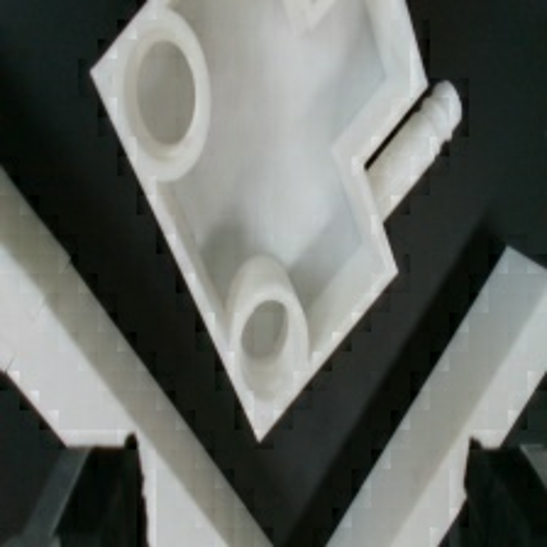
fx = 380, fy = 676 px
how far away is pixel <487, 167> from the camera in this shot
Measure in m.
0.197 metres.
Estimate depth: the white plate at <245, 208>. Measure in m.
0.174 metres.
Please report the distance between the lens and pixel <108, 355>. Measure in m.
0.158 metres.
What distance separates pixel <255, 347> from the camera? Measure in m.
0.185 metres.
